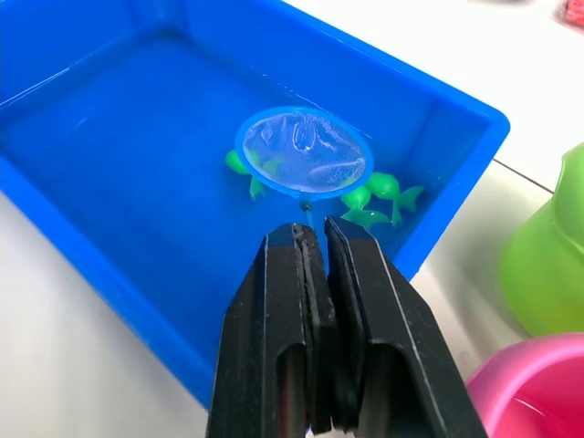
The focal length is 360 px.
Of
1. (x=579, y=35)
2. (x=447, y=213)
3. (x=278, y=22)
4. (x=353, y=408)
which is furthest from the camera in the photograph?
(x=579, y=35)

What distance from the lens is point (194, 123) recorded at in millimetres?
261

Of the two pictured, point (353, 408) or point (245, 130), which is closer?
point (353, 408)

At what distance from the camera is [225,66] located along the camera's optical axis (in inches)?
11.14

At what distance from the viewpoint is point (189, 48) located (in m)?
0.30

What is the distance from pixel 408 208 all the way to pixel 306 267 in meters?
0.17

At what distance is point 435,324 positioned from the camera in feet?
0.20

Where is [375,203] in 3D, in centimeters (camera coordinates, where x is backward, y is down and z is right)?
(-22.3, -0.7, 5.3)

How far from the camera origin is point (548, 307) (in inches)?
6.74

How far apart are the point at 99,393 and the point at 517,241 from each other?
0.788ft

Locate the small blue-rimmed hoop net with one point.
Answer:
(303, 150)

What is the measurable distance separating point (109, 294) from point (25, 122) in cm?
19.4

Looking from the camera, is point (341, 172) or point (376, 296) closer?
point (376, 296)

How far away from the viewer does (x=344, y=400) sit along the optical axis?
61 millimetres

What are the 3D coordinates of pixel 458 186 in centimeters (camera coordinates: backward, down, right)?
(-17.2, -1.4, 8.2)

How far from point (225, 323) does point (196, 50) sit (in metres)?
0.29

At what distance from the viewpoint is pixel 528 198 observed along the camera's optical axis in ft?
0.83

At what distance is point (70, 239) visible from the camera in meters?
0.14
